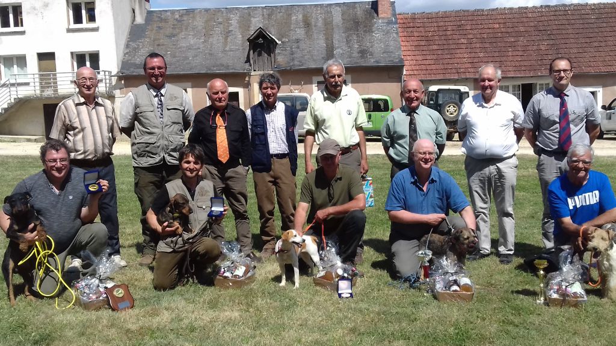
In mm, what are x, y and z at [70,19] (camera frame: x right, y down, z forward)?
(-11127, -7206, 26422)

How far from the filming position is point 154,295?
477cm

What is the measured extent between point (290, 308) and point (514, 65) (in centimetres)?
2263

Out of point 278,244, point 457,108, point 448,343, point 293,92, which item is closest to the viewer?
point 448,343

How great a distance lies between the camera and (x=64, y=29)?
26.2 meters

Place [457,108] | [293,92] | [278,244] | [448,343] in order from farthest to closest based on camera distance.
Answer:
[293,92] → [457,108] → [278,244] → [448,343]

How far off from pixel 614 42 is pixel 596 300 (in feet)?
78.7

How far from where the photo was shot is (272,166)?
233 inches

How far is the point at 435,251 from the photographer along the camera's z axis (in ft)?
16.6

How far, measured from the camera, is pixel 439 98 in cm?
2056

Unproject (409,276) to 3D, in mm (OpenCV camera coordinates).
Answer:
(903, 924, 5020)

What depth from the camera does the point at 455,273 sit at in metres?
4.62

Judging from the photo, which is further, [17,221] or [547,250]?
[547,250]

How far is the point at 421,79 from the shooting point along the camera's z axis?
24.5m

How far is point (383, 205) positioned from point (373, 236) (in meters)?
1.96

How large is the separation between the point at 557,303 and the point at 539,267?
29cm

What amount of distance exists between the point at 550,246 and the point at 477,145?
1.26m

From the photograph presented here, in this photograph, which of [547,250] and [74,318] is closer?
[74,318]

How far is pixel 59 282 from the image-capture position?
4641 millimetres

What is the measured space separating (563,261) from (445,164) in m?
9.02

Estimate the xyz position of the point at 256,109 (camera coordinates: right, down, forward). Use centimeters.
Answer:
(-53, -66, 585)

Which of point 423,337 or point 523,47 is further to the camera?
point 523,47

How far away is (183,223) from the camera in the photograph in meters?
4.91
